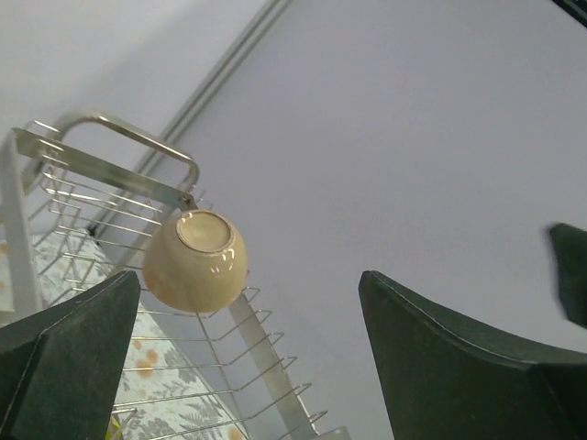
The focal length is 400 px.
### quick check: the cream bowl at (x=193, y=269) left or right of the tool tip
Left.

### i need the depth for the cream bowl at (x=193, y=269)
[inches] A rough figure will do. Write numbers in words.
Fifteen inches.

